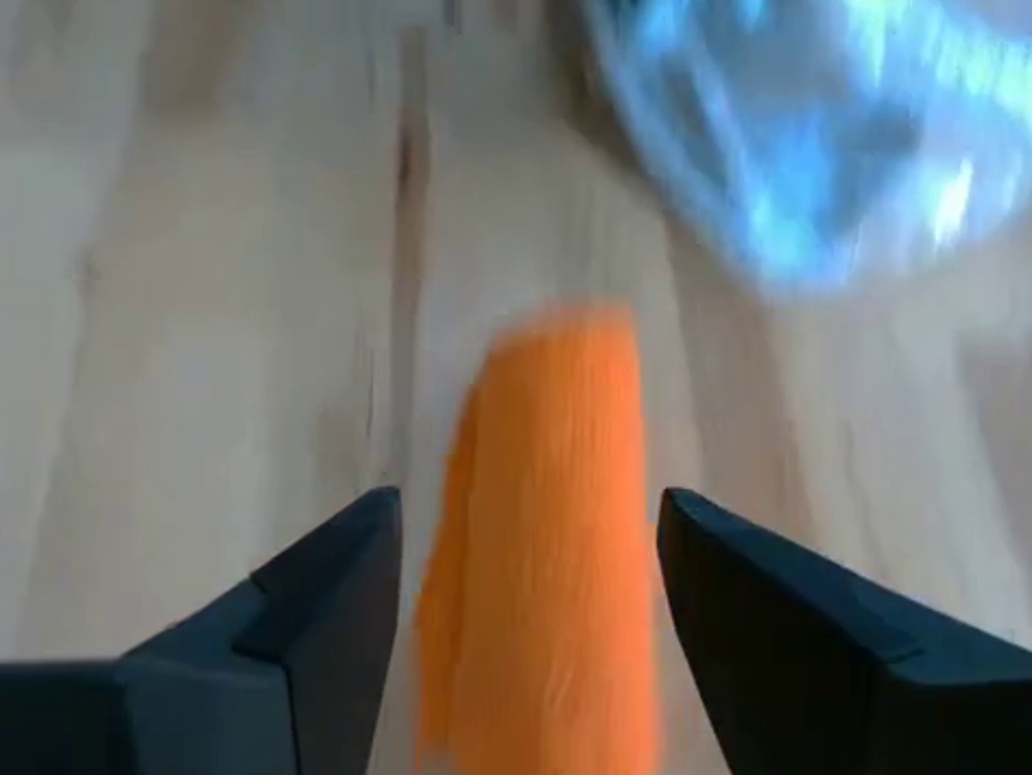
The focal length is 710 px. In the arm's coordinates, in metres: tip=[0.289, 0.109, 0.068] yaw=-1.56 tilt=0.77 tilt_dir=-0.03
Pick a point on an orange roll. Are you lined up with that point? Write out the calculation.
Orange roll: pixel (535, 612)
Going straight down, the gripper lands at: (509, 562)
Gap right in the image ≈ 0.006 m
Gap up in the image ≈ -0.010 m
Image right, in the arm's axes = (cos(yaw), sin(yaw)) = (cos(-1.56), sin(-1.56)) = (0.011, -1.000)
Image up, in the arm's axes = (-sin(yaw), cos(yaw)) = (1.000, 0.011)
Move = gap right × image right + gap up × image up = 0.006 × (0.011, -1.000) + (-0.010) × (1.000, 0.011) = (-0.010, -0.006) m
Target = tip + move = (0.289, 0.109) + (-0.010, -0.006) = (0.279, 0.103) m
Length of the move = √((-0.010)² + (-0.006)²) = 0.012 m
Lined up (within 0.02 m)? 0.012 < 0.02, so yes
